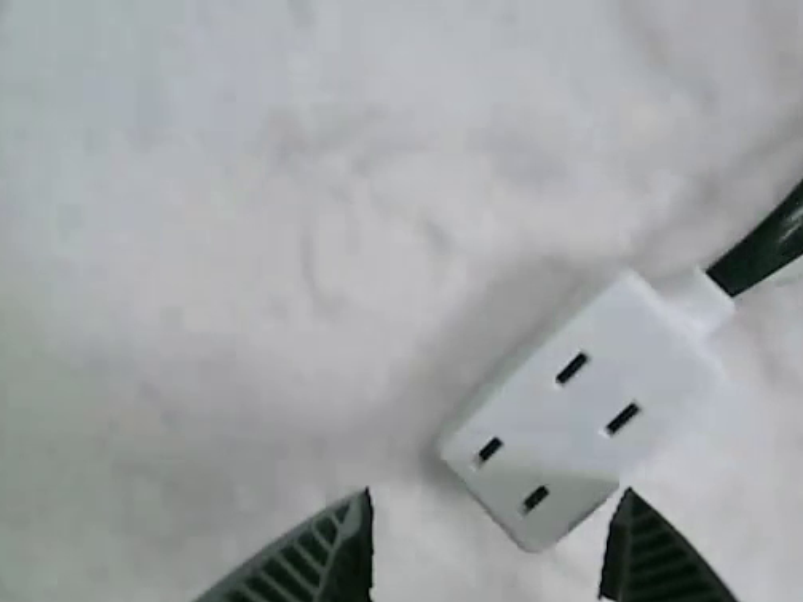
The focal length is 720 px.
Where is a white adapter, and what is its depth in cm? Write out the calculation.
Pixel: (548, 439)
Opposite edges: (480, 501), (715, 284)
Size in the image = sqrt((715 - 480)**2 + (501 - 284)**2) = 320 px
Real size ~ 5.9 cm
Distance from the camera = focal length * real size / size in the image = 720 * 5.9 / 320 = 13.3 cm
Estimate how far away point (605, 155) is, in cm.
11.6
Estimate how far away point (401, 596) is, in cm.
15.9
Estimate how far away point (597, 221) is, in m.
0.121
